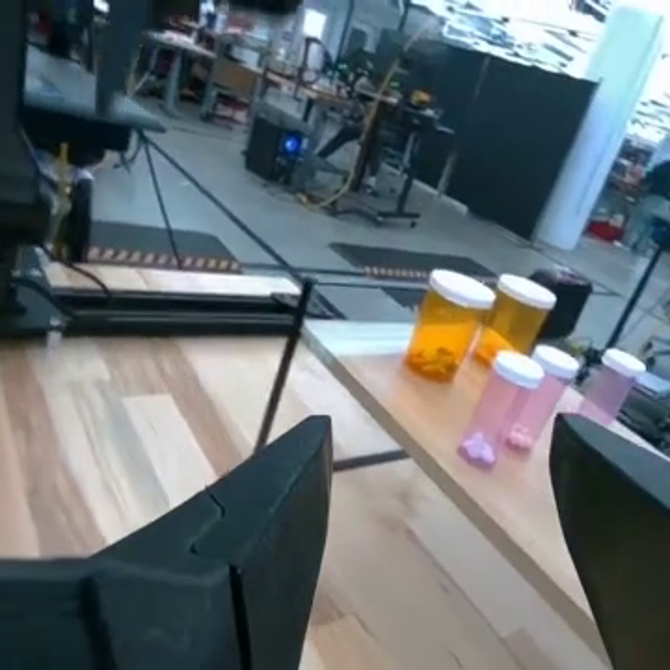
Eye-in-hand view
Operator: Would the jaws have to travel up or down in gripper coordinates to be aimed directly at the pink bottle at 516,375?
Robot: down
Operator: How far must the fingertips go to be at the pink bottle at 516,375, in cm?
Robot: 21.1 cm
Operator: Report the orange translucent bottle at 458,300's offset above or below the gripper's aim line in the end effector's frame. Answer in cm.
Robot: down 5.9 cm
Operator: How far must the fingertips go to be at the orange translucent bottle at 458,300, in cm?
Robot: 28.5 cm
